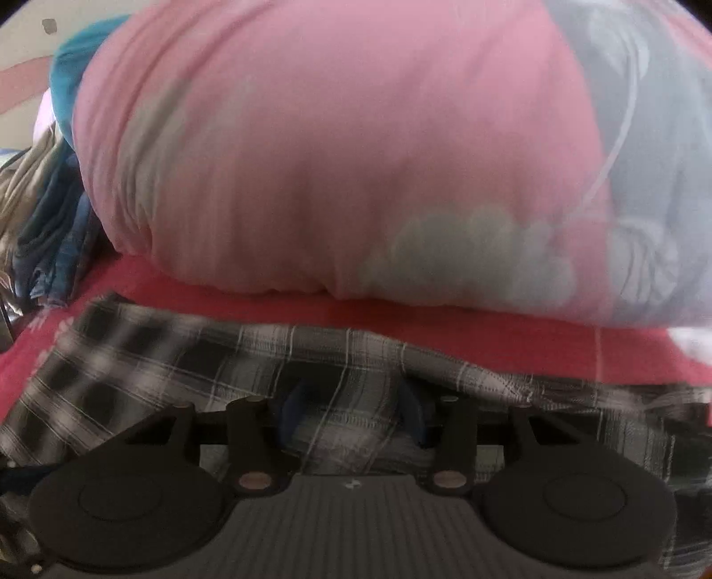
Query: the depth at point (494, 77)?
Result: 103 millimetres
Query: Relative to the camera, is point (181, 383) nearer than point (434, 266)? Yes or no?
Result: No
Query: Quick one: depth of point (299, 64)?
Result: 127 millimetres
